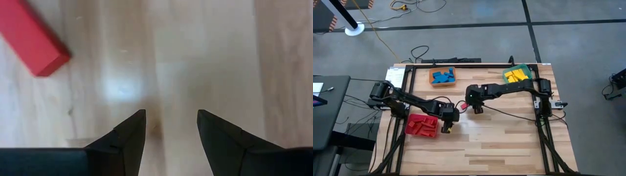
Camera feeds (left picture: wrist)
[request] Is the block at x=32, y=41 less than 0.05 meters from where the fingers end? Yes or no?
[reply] No
